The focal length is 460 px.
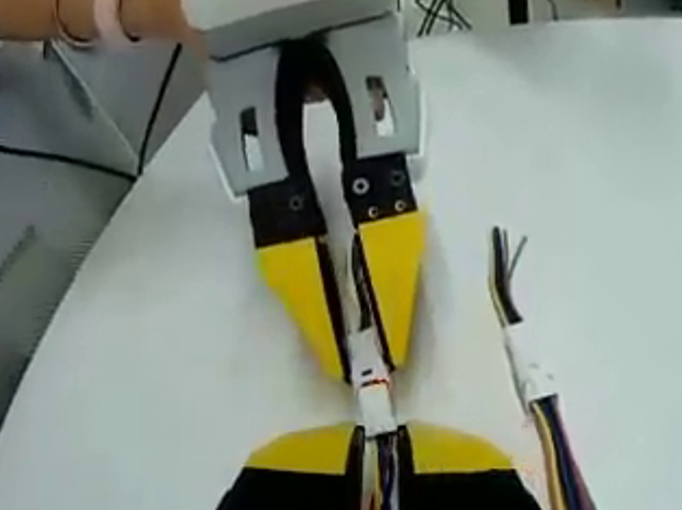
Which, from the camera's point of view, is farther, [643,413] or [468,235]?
[468,235]

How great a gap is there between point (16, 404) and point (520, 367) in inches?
9.31

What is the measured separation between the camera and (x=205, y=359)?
0.191 meters

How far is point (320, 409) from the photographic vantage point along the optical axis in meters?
0.161

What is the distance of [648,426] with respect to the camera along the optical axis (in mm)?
120

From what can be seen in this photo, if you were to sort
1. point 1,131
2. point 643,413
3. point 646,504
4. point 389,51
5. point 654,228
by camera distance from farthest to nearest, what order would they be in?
point 1,131, point 654,228, point 389,51, point 643,413, point 646,504

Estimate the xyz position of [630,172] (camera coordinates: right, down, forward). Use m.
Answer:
(0.172, -0.047, 0.231)

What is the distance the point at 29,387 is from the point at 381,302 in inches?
7.47

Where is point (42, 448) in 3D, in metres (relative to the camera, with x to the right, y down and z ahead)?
(-0.135, 0.089, 0.162)

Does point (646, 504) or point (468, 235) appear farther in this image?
point (468, 235)

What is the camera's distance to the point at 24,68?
0.295 meters

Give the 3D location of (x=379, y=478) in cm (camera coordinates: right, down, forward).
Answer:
(1.0, 6.7, 12.5)

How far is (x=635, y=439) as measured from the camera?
118 mm

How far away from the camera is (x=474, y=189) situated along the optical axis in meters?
0.249

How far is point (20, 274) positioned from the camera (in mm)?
247

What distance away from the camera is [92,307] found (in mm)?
237

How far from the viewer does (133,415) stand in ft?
0.565

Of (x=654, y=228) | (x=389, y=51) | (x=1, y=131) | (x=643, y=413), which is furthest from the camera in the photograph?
(x=1, y=131)

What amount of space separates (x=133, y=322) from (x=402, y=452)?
0.170 metres

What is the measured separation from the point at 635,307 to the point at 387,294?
4.09 inches

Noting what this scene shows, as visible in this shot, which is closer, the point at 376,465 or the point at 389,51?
the point at 376,465

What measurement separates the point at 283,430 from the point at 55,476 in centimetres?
10.5

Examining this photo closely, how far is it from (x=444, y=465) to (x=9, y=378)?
24.3 centimetres
